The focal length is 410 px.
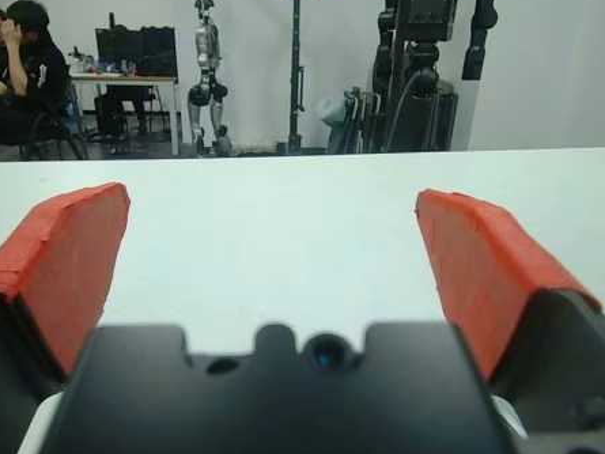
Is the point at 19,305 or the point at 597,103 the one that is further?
the point at 597,103

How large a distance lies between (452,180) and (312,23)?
3039 millimetres

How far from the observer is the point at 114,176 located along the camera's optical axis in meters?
0.588

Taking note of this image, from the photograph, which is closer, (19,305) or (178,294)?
(19,305)

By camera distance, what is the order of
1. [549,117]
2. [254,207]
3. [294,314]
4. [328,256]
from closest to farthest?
1. [294,314]
2. [328,256]
3. [254,207]
4. [549,117]

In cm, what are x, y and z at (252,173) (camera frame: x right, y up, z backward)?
(-7.7, 8.2, -62.1)

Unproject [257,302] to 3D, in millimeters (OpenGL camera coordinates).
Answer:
(-31, -53, -282)

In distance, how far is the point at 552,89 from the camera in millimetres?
2660

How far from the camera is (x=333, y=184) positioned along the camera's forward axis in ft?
1.896

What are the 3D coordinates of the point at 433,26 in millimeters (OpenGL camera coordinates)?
(577, 891, -1877)

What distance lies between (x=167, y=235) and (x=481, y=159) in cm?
59.5

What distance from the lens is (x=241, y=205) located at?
474 millimetres

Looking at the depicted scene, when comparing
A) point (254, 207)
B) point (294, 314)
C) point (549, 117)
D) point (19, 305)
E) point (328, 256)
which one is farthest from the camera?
point (549, 117)

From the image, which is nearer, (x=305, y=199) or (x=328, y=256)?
(x=328, y=256)

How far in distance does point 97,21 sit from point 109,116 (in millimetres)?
884

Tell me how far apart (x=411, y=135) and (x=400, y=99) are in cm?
20.8

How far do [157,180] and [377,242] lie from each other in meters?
0.339

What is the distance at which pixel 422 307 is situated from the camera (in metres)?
0.287

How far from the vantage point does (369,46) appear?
333.4 centimetres

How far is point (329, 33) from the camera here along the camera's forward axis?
128.82 inches

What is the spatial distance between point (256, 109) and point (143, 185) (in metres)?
3.048

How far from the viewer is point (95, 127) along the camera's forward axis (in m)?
3.780

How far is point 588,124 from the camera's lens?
2.766m
